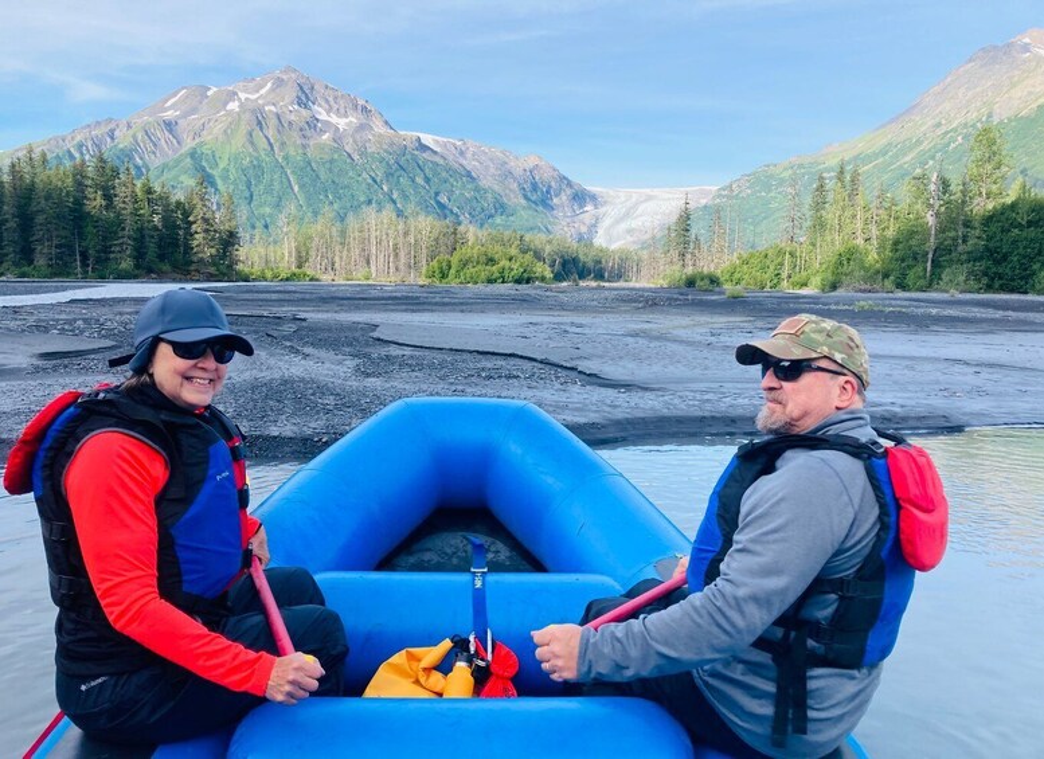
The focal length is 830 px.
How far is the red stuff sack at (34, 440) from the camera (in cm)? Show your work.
Endpoints: (66, 390), (10, 494)
Physical span ≈ 28.9 cm
Span in pixels = sqrt((66 - 10)^2 + (494 - 390)^2) = 118 px
Depth = focal length * physical span / span in pixels = 830 * 28.9 / 118 = 203.3 cm
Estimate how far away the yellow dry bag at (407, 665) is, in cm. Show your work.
Endpoints: (362, 695), (451, 639)
Physical span ≈ 33.6 cm
Span in pixels = sqrt((451 - 362)^2 + (695 - 639)^2) = 105 px
Depth = focal length * physical span / span in pixels = 830 * 33.6 / 105 = 265.6 cm
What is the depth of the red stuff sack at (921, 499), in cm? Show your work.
Endpoints: (909, 442), (929, 571)
Physical span ≈ 29.0 cm
Span in pixels = sqrt((929 - 909)^2 + (571 - 442)^2) = 131 px
Depth = focal length * physical span / span in pixels = 830 * 29.0 / 131 = 183.7 cm
